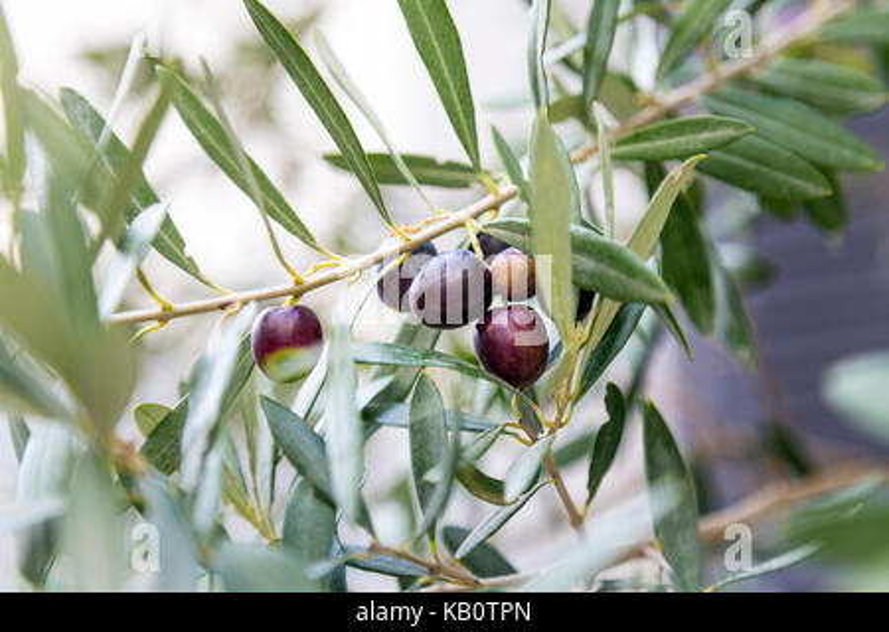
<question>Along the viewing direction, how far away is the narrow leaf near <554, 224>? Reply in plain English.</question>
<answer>Judging by eye, the narrow leaf near <554, 224> is 10.5 inches from the camera.</answer>
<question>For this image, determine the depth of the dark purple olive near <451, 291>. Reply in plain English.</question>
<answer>The image puts the dark purple olive near <451, 291> at a depth of 11.6 inches.</answer>
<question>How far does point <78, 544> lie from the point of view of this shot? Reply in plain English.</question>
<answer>From the lens, point <78, 544> is about 9.6 inches away.</answer>
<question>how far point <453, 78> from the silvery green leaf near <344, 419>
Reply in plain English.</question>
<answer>The direct distance between point <453, 78> and the silvery green leaf near <344, 419> works out to 4.2 inches.</answer>
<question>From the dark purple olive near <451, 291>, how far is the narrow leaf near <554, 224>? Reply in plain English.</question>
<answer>The straight-line distance between the dark purple olive near <451, 291> and the narrow leaf near <554, 224> is 1.5 inches.</answer>
